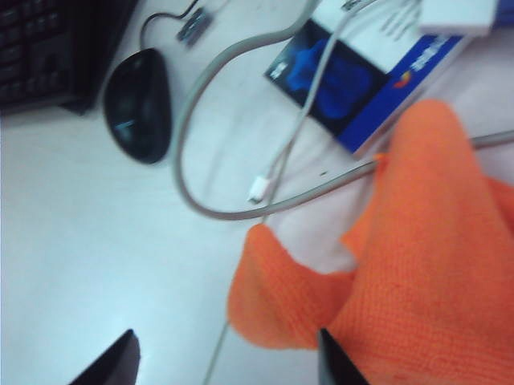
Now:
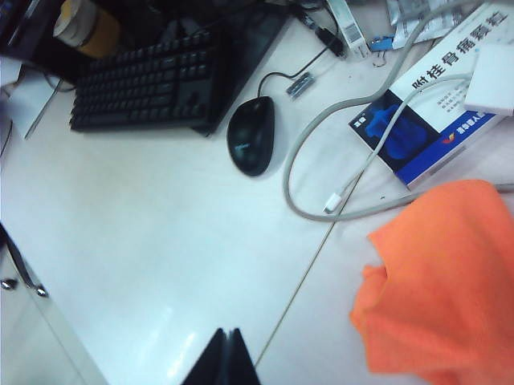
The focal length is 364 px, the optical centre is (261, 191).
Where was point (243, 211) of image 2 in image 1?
[146, 212]
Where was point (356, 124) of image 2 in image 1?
[275, 74]
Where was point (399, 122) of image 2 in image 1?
[332, 64]
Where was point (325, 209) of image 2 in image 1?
[250, 199]
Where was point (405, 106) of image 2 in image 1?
[337, 39]
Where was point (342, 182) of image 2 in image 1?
[267, 159]
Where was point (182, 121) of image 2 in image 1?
[43, 98]
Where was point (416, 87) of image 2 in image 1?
[347, 11]
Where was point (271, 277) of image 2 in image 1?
[193, 298]
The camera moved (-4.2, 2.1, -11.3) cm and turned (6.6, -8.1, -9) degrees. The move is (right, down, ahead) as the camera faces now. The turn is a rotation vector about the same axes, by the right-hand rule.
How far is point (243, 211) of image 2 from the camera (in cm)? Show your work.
Same point in image 1: (146, 212)
Lens distortion: small
Without the rotation = (146, 212) rotated by (-6.6, 8.1, 9) degrees = (194, 239)
Disparity in x = 194 − 243 = -49 px
Pixels from centre = 194 − 261 = -67 px
Depth = (focal length × move right − pixels from centre × move ahead) ÷ disparity = (364 × (-4.2) − (-67) × (-11.3)) ÷ (-49) = (-1528.8 − 757.1) ÷ (-49) = -2285.9 ÷ (-49) = 46.7 cm
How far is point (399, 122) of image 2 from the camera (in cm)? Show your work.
Same point in image 1: (332, 64)
Lens distortion: small
Without the rotation = (332, 64) rotated by (-6.6, 8.1, 9) degrees = (400, 122)
Disparity in x = 400 − 399 = 1 px, too small to triangulate
Estimated depth ≈ 36.8 cm
